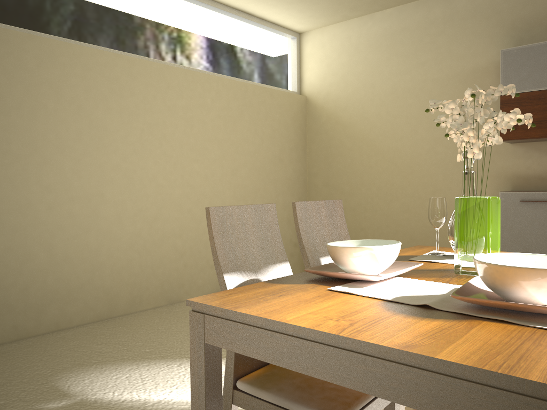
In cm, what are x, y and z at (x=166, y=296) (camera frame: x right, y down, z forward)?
(-98, 84, 436)

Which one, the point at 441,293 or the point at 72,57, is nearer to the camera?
the point at 441,293

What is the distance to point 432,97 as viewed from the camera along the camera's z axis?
15.9 ft

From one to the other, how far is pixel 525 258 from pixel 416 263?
0.37m

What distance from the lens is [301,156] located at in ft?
19.2

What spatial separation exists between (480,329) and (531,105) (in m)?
3.63

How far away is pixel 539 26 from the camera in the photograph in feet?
13.7

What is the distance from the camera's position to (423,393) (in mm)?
818

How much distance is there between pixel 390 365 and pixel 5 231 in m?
3.23

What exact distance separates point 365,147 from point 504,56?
5.65 ft

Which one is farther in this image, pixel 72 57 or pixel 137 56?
pixel 137 56

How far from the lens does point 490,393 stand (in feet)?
2.44

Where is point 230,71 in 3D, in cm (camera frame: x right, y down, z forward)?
(-46, -143, 507)

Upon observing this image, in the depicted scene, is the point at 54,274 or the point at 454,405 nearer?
the point at 454,405

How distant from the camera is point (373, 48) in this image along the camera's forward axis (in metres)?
5.27

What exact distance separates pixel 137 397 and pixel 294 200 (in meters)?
3.60

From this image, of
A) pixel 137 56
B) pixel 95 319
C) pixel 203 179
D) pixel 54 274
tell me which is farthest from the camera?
pixel 203 179

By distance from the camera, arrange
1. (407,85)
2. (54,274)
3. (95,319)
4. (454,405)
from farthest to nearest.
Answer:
(407,85), (95,319), (54,274), (454,405)

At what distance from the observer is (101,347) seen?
3.23m

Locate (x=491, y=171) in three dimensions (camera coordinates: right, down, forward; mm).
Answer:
(2071, -317, 4497)

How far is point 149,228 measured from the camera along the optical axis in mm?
4205

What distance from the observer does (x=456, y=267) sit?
1.52m

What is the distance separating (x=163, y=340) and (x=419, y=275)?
2346mm
